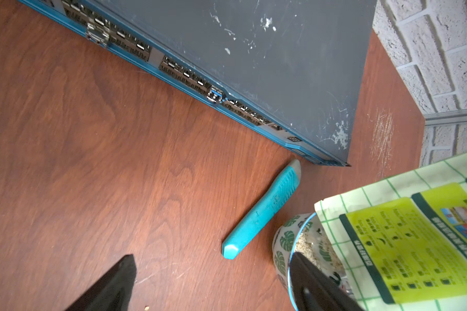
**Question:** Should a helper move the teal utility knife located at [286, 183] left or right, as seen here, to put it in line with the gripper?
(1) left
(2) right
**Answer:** 1

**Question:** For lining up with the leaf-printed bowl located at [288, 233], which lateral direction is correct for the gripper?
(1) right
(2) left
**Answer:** 1

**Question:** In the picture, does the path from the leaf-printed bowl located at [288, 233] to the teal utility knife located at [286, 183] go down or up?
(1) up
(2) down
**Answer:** 1

